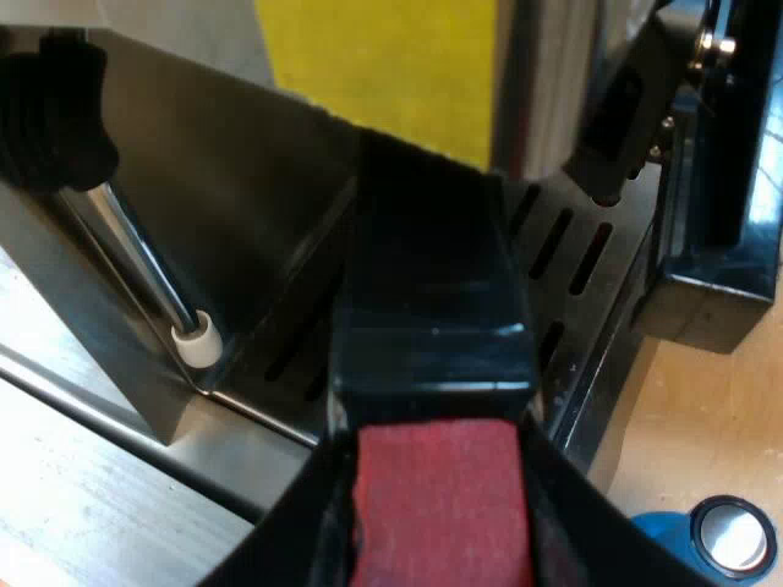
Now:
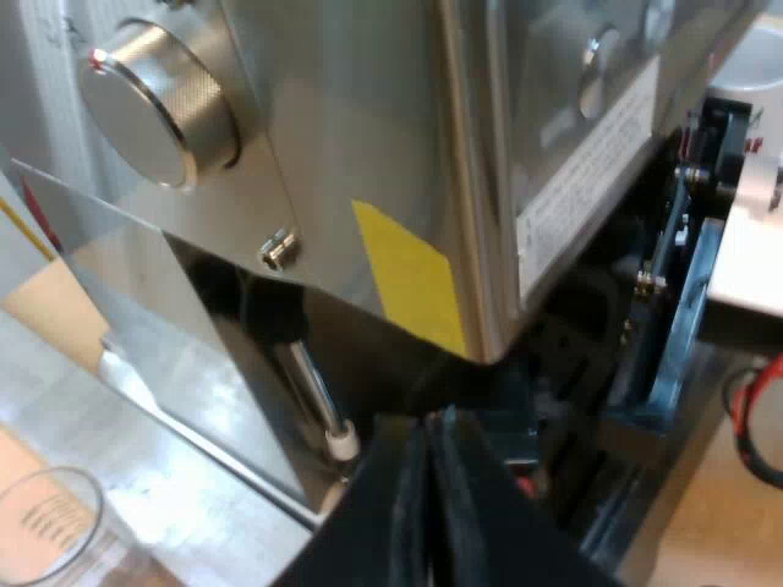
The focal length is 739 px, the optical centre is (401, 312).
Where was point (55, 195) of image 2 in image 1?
out of view
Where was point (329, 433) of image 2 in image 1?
[176, 331]
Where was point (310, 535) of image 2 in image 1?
[160, 473]
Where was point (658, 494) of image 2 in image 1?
[627, 375]
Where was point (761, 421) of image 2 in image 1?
hidden
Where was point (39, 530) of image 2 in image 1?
out of view
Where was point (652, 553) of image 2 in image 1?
[616, 448]
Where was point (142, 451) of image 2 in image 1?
out of view
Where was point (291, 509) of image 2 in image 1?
[130, 439]
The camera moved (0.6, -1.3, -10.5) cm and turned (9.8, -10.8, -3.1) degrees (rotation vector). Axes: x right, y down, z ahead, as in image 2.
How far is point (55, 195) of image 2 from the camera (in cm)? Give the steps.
Match in image 1: out of view, so can't triangulate
Depth by eye ≈ 28.7 cm
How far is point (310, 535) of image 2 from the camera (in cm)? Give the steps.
Match in image 1: (160, 473)
Lens distortion: small
With the camera's turn undone = (160, 473) rotated by (-9.8, 10.8, 3.1) degrees = (287, 592)
Parallax in y = 592 - 535 = 57 px
Pixels from centre = 592 - 312 = 280 px
Depth = (focal length × move down - pixels from centre × move ahead) / parallax = (739 × (-1.3) - 280 × (-10.5)) / 57 = (-960.7 - (-2940)) / 57 = 1979.3 / 57 = 34.7 cm
